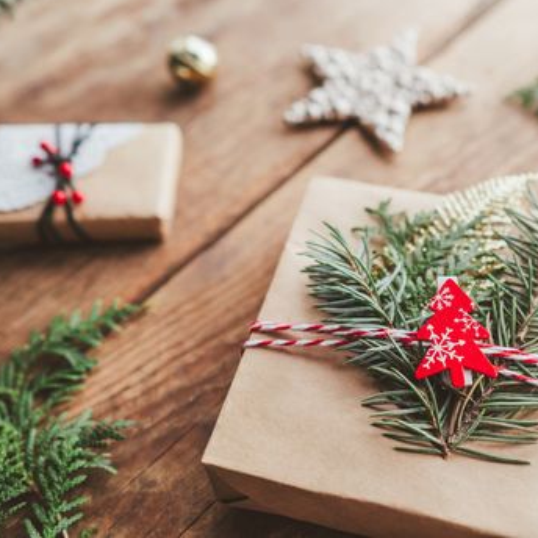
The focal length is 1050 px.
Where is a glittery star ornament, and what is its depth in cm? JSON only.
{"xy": [373, 88], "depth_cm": 65.0}
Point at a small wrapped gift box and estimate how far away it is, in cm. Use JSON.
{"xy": [74, 183], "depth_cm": 60.5}
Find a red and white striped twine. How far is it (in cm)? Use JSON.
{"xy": [410, 340], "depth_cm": 49.1}
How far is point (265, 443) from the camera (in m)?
0.488
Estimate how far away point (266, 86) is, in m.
0.676
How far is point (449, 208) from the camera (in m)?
0.547
